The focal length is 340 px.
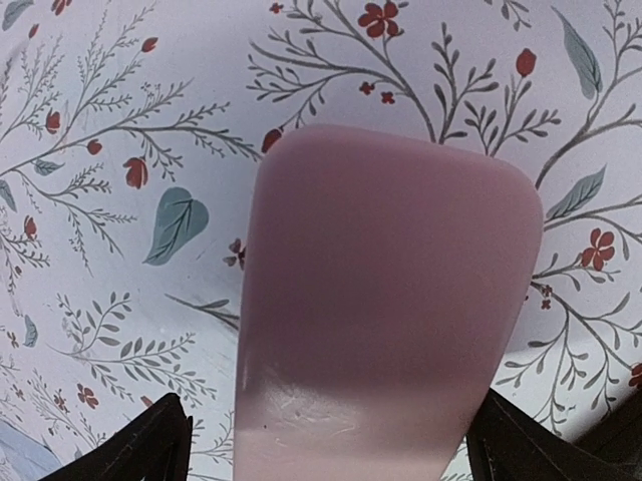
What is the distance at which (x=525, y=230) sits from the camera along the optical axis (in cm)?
8.3

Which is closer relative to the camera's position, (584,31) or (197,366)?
(584,31)

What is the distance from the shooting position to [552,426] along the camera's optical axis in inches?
4.32

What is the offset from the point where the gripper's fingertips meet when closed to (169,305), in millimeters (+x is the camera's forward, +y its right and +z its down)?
(25, -59, -27)

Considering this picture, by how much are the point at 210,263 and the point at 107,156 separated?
2.28 inches

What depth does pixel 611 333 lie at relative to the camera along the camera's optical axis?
0.098 metres

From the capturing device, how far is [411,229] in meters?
0.080

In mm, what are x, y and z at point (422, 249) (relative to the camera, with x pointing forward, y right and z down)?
(80, 24, 3)

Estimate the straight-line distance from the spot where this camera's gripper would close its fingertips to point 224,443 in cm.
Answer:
7.2

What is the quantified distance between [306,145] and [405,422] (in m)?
0.081

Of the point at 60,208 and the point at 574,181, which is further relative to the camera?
the point at 60,208

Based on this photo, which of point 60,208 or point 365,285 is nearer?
point 365,285

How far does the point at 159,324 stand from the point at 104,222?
45mm

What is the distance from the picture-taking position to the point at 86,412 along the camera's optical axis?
0.475 feet

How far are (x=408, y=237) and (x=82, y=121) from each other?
0.419 ft

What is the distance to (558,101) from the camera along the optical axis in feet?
0.280

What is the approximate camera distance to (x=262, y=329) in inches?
3.38

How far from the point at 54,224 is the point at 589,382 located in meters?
0.239

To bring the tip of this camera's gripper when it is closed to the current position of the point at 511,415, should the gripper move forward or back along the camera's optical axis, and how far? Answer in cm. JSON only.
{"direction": "back", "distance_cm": 2.2}

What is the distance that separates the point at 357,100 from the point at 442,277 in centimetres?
5.5

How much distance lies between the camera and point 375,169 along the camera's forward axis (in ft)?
0.259

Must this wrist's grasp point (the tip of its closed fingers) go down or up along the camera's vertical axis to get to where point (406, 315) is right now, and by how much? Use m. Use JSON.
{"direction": "up", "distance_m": 0.033}

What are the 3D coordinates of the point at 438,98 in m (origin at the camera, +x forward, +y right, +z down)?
(0.091, 0.034, -0.041)

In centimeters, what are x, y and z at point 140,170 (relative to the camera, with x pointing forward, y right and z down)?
(10.8, -6.5, -2.4)

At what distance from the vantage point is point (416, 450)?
0.294ft
